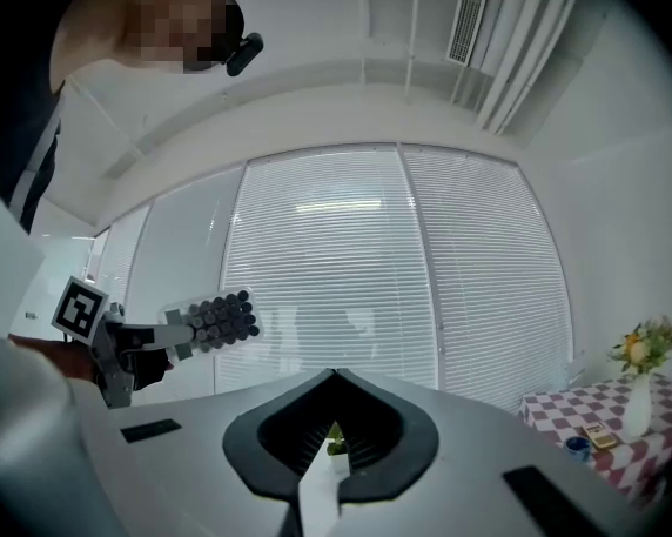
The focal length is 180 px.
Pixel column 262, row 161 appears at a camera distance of 108.5 cm.
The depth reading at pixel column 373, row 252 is 81.9 cm.
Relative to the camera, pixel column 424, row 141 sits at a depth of 101.3 cm.
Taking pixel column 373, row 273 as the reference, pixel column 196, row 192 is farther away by 29.5 cm.
